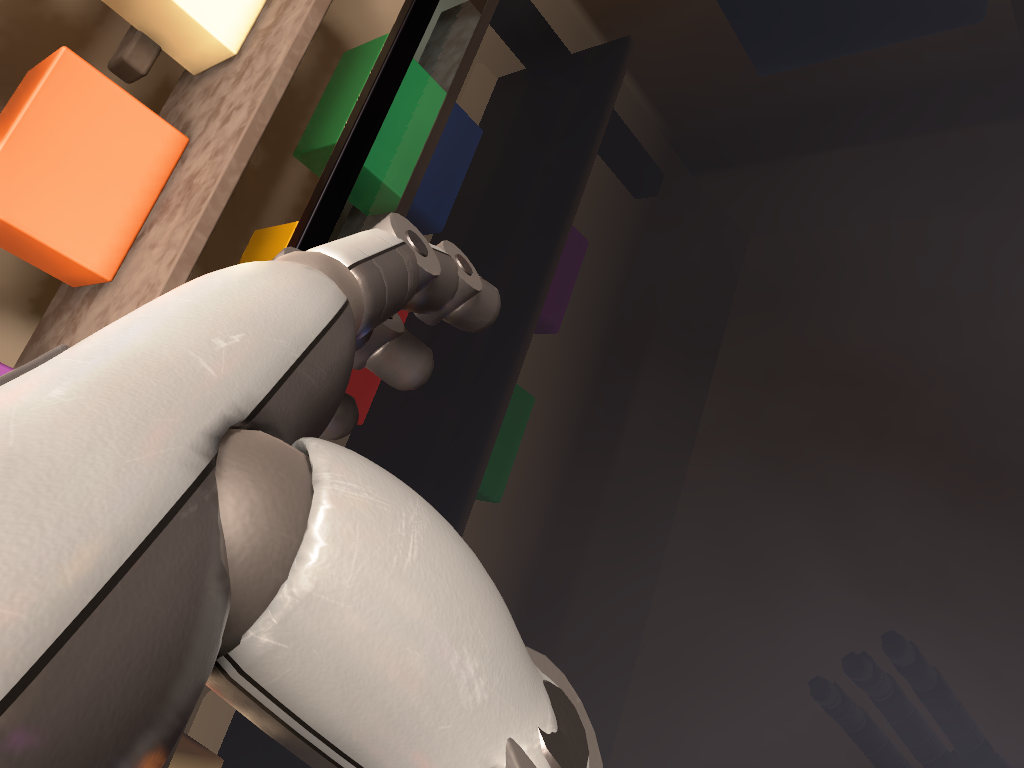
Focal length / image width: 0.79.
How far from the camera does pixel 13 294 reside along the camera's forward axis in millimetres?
1745

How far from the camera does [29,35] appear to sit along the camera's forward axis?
1.76 meters

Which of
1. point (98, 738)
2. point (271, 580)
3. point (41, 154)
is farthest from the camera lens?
point (41, 154)

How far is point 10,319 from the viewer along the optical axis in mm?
1742

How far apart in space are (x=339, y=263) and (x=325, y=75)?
7.826 feet

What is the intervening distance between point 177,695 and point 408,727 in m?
0.03

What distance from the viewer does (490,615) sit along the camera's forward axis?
96 millimetres

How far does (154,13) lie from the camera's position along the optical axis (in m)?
1.37

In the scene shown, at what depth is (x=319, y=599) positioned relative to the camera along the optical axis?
0.08m

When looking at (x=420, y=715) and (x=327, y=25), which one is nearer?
(x=420, y=715)

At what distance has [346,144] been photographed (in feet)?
2.50

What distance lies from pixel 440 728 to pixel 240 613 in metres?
0.03

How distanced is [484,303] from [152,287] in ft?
3.50

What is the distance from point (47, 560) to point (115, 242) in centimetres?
135.6

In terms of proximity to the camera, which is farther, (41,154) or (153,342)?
(41,154)

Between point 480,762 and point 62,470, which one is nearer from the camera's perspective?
point 62,470

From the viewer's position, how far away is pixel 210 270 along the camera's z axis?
6.791 feet

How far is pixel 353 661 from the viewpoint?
0.275 ft

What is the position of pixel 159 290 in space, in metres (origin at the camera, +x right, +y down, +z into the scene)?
(-0.490, -0.130, 1.127)

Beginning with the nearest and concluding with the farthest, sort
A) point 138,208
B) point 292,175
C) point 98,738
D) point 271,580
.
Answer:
point 98,738 < point 271,580 < point 138,208 < point 292,175

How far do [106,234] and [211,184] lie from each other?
0.20 m

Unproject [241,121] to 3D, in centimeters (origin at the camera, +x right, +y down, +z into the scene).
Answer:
(-41.2, -40.0, 123.7)

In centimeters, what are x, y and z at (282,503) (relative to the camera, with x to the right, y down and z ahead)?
(-2.4, 1.2, 8.4)
